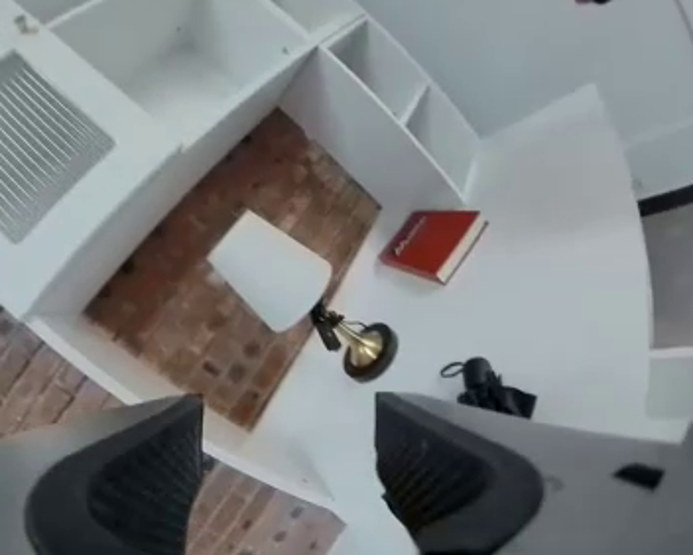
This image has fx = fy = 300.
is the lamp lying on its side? yes, it's tipped over
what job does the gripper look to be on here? possibly picking up or tidying objects
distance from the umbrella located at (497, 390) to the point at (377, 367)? About 26.8 cm
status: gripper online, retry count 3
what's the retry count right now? The retry count is 3.
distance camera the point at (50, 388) About 41.7 cm
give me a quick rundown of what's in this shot A gripper is over a white surface holding a lamp with a white shade, a red book and a small black item with a loop, next to white shelving and a brick-patterned area.
